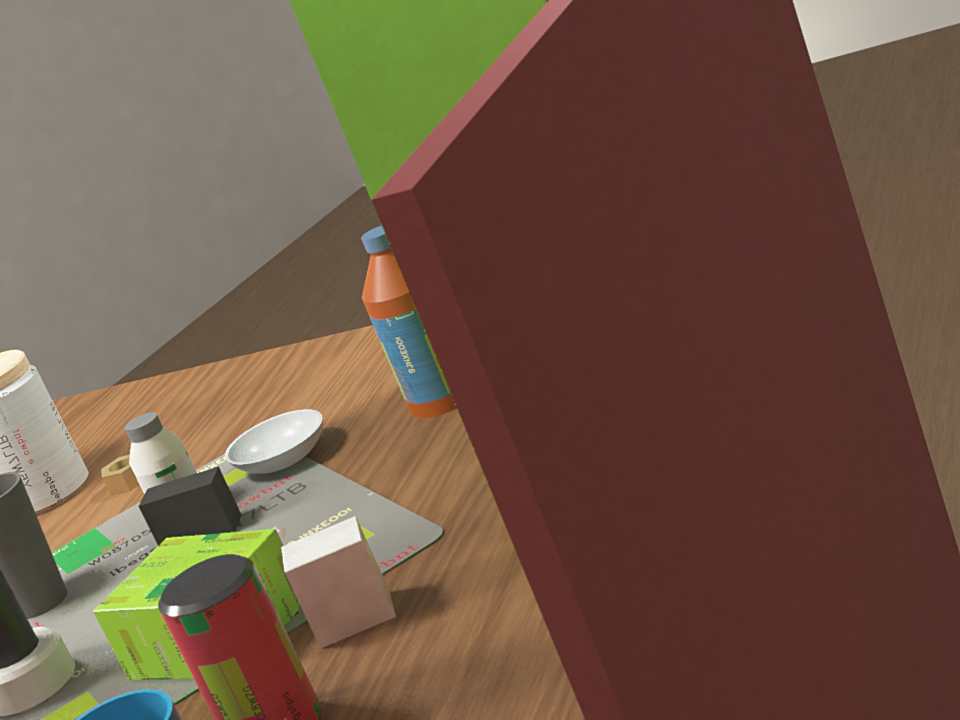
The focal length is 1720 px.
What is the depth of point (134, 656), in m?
1.257
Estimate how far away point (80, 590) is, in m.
1.458
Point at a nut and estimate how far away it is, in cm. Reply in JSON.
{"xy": [119, 476], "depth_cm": 162.9}
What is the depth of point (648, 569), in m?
0.907
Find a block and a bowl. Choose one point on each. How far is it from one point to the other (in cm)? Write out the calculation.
Block: pixel (190, 506), depth ≈ 144.2 cm
Bowl: pixel (276, 442), depth ≈ 158.5 cm
Offset across the image ≈ 7.3 cm
Depth offset = 158.5 - 144.2 = 14.3 cm
Straight-line distance = sqrt(offset across the image^2 + depth offset^2) = sqrt(7.3^2 + 14.3^2) = 16.1 cm
